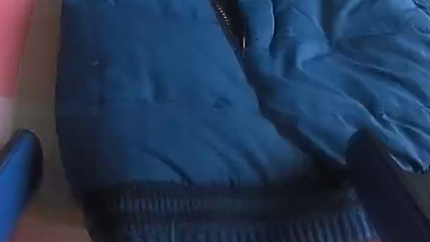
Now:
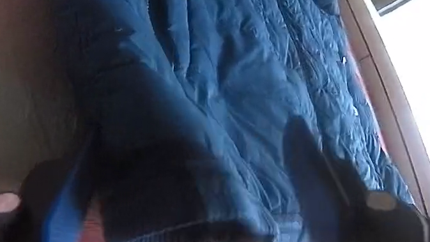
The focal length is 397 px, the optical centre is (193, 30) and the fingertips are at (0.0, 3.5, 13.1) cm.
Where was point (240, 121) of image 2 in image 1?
[363, 69]
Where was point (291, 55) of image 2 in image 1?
out of view
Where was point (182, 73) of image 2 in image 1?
[259, 45]
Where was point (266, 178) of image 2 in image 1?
[412, 127]
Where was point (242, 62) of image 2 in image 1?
[348, 7]
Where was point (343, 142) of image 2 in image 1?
out of view
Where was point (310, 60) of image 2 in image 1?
out of view
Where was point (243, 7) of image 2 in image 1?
out of view
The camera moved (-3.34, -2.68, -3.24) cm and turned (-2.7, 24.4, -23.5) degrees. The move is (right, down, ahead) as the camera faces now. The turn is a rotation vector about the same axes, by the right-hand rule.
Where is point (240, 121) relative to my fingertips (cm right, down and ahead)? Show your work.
Same point in image 1: (363, 69)
Lens distortion: too large to triangulate
Depth ≈ 21.5 cm
Right of the camera = (x - centre x) * depth / focal length = (240 - 193) * 21.5 / 397 = 2.5 cm
Down from the camera = (y - centre y) * depth / focal length = (121 - 30) * 21.5 / 397 = 4.9 cm
Offset = (right, down, depth) - fingertips = (2.5, 4.9, 21.5) - (0.0, 3.5, 13.1) = (2.5, 1.4, 8.4) cm
Would closing now pinch that exact spot? no
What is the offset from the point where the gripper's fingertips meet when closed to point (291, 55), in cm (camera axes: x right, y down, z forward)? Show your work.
Same point in image 1: out of view, so can't triangulate
Depth ≈ 33.8 cm
Right of the camera ≈ 8.5 cm
Down from the camera ≈ 2.2 cm
Offset = (right, down, depth) - fingertips = (8.5, 2.2, 33.8) - (0.0, 3.5, 13.1) = (8.5, -1.3, 20.7) cm
Would closing now pinch that exact spot? no
